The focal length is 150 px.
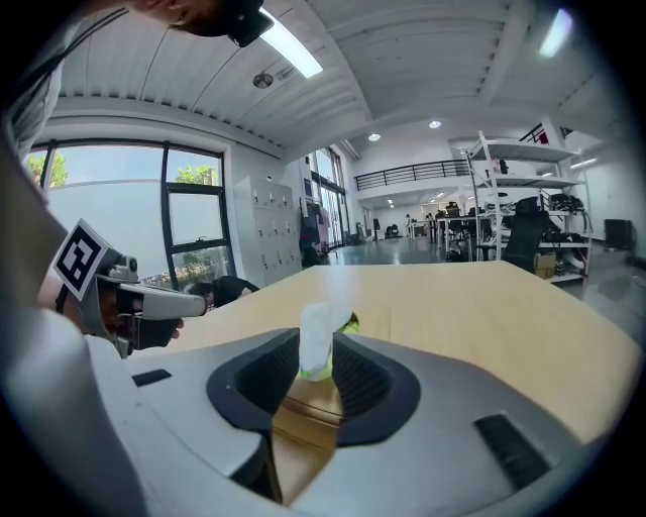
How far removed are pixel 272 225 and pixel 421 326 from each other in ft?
6.780

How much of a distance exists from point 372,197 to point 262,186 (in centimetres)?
336.8

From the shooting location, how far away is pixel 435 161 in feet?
10.218

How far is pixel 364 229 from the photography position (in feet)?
14.624

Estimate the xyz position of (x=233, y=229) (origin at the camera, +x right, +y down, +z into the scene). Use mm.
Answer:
(-1303, -418, 2068)

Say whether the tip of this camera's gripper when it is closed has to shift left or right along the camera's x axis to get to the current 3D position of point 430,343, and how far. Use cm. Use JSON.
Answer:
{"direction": "right", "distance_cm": 18.6}

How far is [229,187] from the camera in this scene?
194.8 cm

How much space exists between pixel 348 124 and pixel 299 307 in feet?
8.873

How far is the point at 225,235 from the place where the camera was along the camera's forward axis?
209.4 centimetres

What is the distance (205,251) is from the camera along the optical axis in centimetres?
192.2

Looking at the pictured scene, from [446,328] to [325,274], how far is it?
537 mm

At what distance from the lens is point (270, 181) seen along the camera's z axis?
204.8cm

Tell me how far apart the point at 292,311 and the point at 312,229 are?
2.832m

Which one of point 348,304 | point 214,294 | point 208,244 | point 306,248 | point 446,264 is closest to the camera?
point 348,304

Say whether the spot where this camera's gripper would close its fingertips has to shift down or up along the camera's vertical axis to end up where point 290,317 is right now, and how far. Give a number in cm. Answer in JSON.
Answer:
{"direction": "down", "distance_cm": 9.4}

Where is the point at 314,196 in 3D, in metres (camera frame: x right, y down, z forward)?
(-0.190, -1.605, 3.826)

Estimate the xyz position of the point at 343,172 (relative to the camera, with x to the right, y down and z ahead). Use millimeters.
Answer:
(658, -2573, 4219)

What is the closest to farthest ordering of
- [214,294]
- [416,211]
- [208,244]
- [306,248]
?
[214,294] → [208,244] → [306,248] → [416,211]

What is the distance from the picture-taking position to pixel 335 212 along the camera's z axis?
4.299m

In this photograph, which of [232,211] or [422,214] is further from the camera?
[422,214]

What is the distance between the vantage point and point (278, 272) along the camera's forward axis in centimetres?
211.0

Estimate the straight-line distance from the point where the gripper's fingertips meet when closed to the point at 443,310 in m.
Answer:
0.336

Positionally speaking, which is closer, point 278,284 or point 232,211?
point 278,284

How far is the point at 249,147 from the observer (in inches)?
82.51

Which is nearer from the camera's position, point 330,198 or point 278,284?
point 278,284

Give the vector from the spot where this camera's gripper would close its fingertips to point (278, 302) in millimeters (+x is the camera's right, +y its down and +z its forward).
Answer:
(-128, 84, 346)

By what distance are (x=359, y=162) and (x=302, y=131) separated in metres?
2.536
